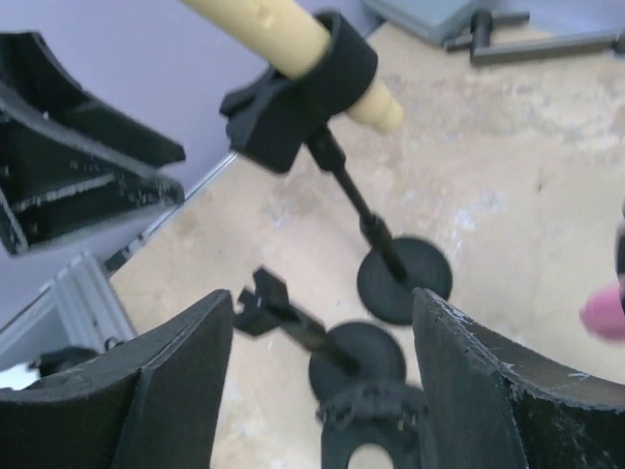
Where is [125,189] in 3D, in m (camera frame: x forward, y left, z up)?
(0.233, 0.096, 0.023)

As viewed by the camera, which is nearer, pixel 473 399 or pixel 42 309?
pixel 473 399

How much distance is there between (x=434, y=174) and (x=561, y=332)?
9.47 inches

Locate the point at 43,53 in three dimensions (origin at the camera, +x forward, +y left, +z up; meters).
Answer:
(0.286, 0.168, 0.114)

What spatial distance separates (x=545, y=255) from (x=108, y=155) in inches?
17.14

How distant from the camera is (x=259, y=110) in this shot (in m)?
0.26

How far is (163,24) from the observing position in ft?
2.00

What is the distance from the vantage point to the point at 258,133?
0.26 m

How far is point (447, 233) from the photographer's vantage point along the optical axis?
528 mm

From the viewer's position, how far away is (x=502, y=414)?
0.07 meters

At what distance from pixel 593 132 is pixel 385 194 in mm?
254

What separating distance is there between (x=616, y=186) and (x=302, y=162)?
39.8cm

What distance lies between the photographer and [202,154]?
0.76 m

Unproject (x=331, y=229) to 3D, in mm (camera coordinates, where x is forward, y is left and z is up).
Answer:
(594, -25, 6)

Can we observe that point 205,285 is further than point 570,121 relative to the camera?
Yes

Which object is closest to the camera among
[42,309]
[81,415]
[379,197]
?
[81,415]

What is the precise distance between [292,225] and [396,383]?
14.50 inches

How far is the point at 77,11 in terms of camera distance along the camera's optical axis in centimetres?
54.5

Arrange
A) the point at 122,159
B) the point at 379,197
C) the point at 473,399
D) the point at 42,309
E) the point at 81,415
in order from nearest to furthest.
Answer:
the point at 81,415
the point at 473,399
the point at 122,159
the point at 379,197
the point at 42,309

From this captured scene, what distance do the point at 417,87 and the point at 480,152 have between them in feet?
0.50

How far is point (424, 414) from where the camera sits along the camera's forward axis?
24.8 cm

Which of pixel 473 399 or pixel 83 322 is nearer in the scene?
pixel 473 399

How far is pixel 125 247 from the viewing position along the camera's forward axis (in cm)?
75.6
